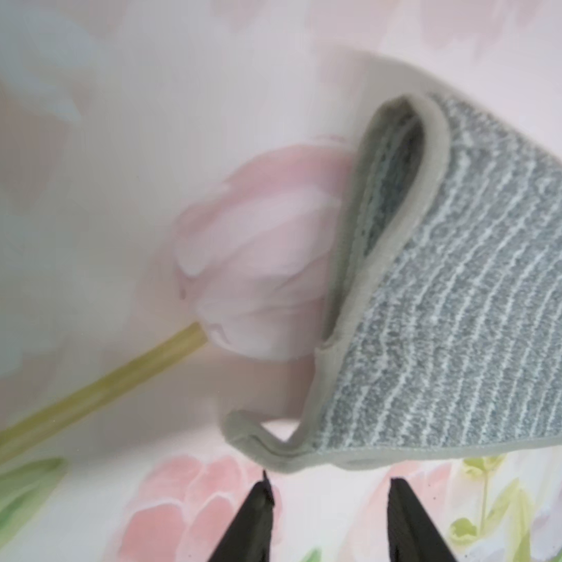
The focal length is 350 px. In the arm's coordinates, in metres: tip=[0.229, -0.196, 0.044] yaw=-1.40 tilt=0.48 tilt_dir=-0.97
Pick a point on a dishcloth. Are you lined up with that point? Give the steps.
Dishcloth: at (511, 321)
Where the gripper would land: (303, 449)
Error right in the picture ~ 0.078 m
Error up in the picture ~ 0.033 m
Picture right, in the arm's axes = (cos(yaw), sin(yaw)) = (cos(-1.40), sin(-1.40)) = (0.170, -0.985)
Picture up, in the arm's axes = (-sin(yaw), cos(yaw)) = (0.985, 0.170)
Move = error right * picture right + error up * picture up = 0.078 * (0.170, -0.985) + 0.033 * (0.985, 0.170) = (0.046, -0.071) m
Target = tip + move = (0.229, -0.196) + (0.046, -0.071) = (0.275, -0.267) m
Distance to move = sqrt(0.046**2 + (-0.071)**2) = 0.085 m
Lined up (within 0.02 m)? 0.085 >= 0.02, so no
